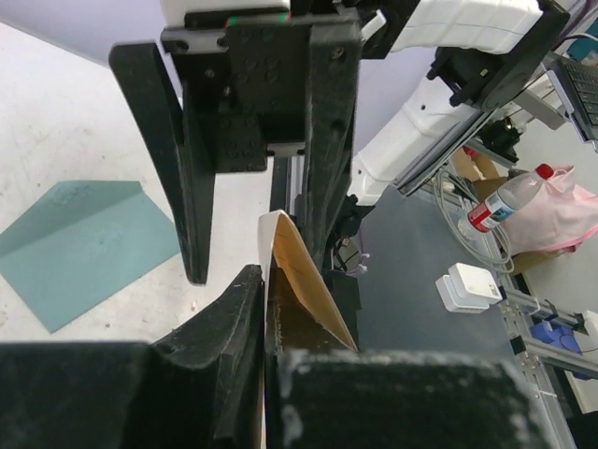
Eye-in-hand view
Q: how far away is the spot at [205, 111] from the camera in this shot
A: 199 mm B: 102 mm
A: A
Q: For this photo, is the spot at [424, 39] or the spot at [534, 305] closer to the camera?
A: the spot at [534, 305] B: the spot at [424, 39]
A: B
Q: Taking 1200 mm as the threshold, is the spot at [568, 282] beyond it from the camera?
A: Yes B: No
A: A
